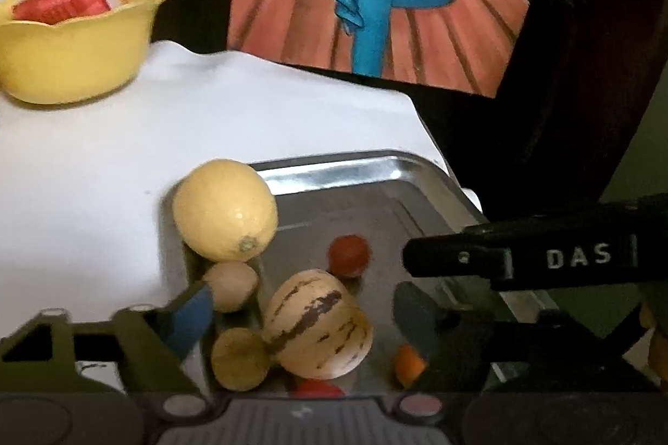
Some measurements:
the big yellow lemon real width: 5.5 cm.
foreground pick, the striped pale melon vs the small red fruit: The striped pale melon.
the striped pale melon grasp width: 4.4 cm.
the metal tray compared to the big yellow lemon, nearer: The big yellow lemon.
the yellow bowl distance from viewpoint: 28.8 cm.
